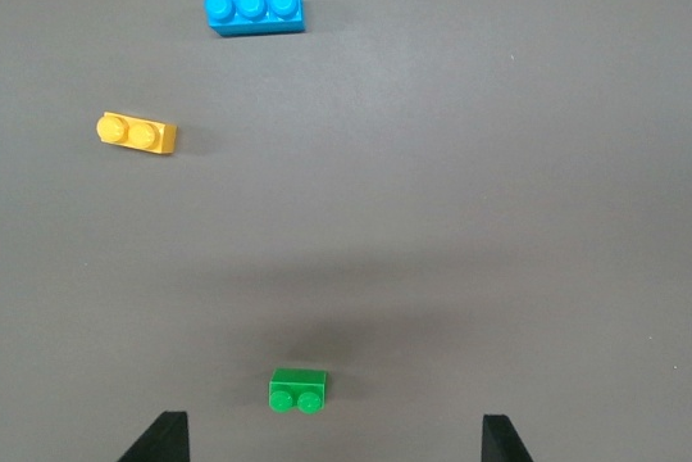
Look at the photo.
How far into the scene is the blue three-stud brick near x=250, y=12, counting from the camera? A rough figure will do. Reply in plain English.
In this image, the depth of the blue three-stud brick near x=250, y=12 is roughly 48 centimetres.

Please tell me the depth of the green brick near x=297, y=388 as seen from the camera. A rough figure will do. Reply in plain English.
In this image, the depth of the green brick near x=297, y=388 is roughly 56 centimetres.

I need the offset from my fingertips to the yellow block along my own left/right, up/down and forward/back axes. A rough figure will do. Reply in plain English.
Seen from the gripper's frame, the fingertips reach the yellow block by moving 23 centimetres to the left, 14 centimetres up and 35 centimetres forward.

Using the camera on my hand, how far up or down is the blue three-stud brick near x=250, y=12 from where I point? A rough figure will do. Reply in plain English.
The gripper's vertical error to the blue three-stud brick near x=250, y=12, expressed in its own frame, is 25 centimetres up.

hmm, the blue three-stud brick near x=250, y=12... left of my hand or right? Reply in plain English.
The side of the gripper that the blue three-stud brick near x=250, y=12 is on is the left.

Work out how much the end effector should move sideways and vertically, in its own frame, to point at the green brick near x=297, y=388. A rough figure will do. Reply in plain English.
The in-plane displacement from the gripper axis to the green brick near x=297, y=388 amounts to 7 centimetres to the left and 14 centimetres down.

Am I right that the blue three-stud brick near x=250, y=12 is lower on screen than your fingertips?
No.

